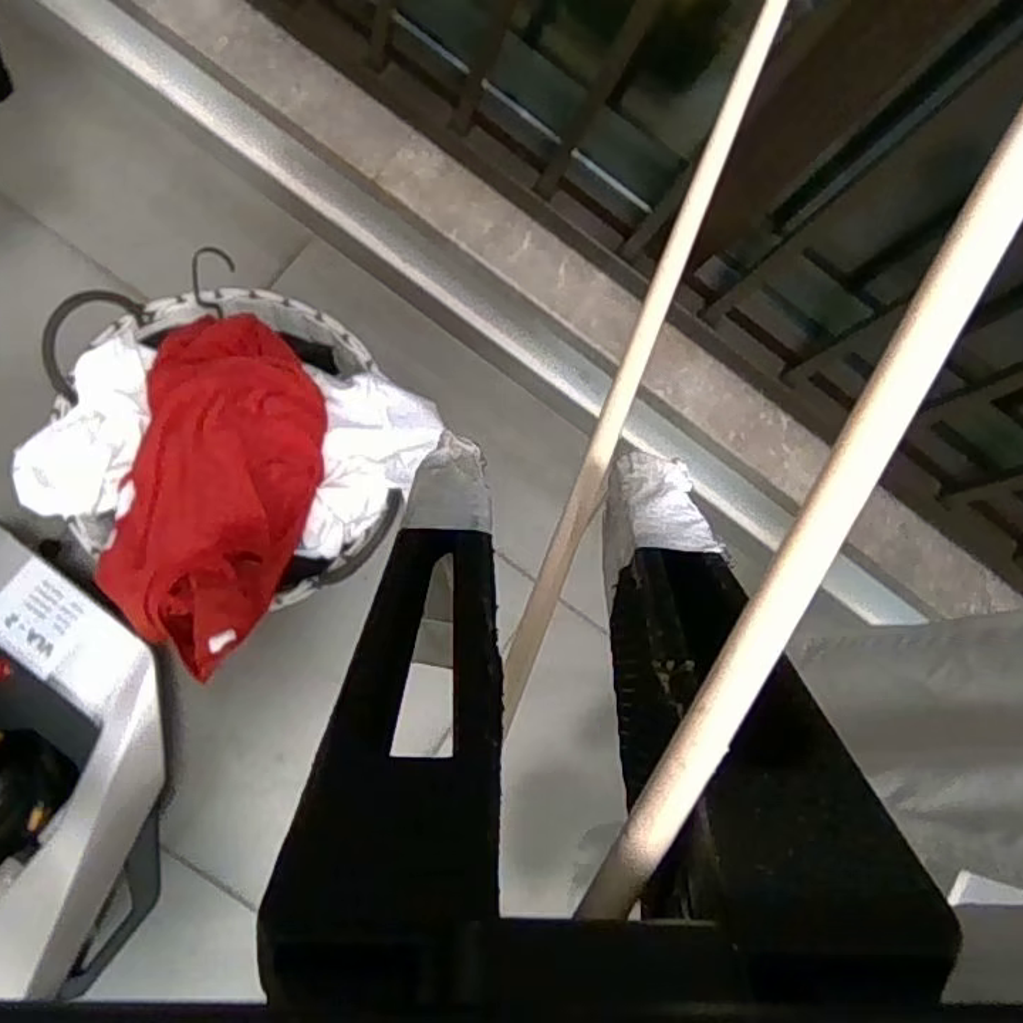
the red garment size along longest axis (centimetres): 38.2
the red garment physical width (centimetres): 19.4
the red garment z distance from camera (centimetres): 100.0
